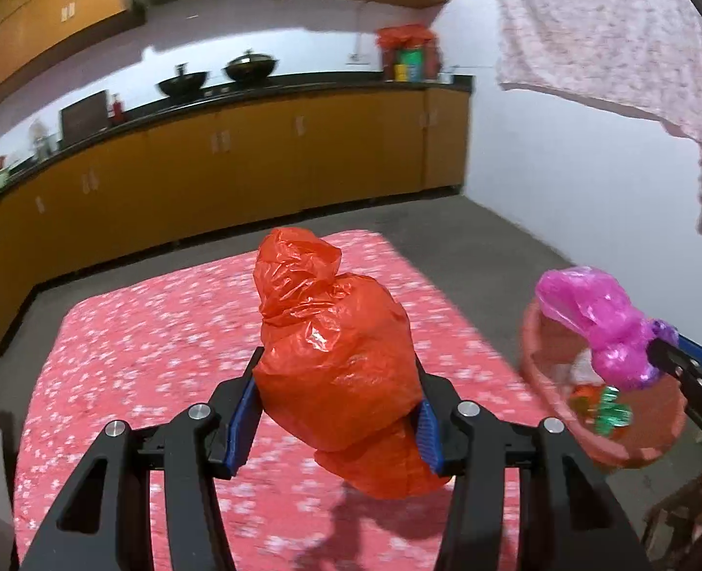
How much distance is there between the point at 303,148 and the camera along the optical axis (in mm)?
1447

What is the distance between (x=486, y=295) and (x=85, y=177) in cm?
200.4

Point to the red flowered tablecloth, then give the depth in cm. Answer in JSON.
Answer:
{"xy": [151, 349], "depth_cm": 28.4}

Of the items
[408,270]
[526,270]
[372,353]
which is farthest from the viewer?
[526,270]

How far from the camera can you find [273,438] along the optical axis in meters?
0.21

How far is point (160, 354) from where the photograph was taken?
0.28 meters

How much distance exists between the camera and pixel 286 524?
0.16 meters

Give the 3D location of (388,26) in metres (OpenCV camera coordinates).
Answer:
(0.313, -1.897, 1.591)

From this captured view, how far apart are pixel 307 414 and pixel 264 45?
7.062ft

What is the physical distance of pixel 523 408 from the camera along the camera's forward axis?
222 millimetres

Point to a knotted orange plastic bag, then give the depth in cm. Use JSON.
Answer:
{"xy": [331, 349], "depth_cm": 8.4}

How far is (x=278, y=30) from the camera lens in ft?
4.59

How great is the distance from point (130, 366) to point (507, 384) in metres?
0.39

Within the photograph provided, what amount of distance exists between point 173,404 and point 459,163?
6.783 feet

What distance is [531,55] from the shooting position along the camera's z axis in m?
1.01

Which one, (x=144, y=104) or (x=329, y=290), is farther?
(x=144, y=104)

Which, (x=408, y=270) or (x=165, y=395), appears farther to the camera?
(x=408, y=270)

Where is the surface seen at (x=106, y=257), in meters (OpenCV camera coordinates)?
(-1.400, -0.153, 1.300)

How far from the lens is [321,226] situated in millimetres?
1613

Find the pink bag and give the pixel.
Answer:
(599, 325)
